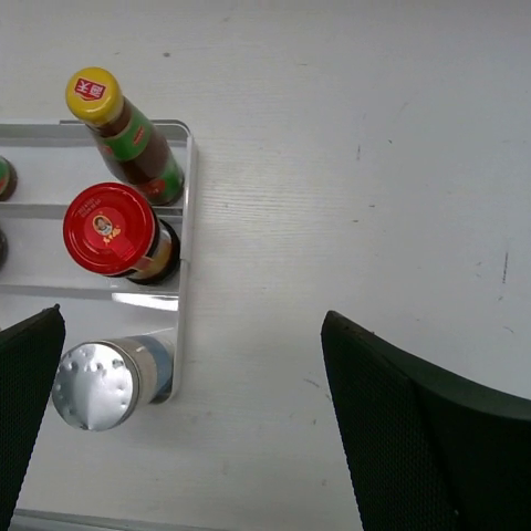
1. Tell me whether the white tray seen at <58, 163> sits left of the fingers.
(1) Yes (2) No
(1) Yes
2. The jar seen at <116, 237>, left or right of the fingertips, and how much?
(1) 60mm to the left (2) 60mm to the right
(1) 60mm to the left
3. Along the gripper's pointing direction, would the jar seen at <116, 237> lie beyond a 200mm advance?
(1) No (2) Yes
(1) No
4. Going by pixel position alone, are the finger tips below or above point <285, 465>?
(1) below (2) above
(2) above
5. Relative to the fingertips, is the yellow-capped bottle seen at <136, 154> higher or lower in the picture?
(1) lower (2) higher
(2) higher
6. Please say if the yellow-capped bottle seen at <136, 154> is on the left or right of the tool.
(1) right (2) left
(2) left
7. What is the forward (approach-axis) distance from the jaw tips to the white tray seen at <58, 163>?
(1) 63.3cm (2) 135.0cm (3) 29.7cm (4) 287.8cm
(3) 29.7cm
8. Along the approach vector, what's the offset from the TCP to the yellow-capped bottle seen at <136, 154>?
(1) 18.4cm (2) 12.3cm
(1) 18.4cm
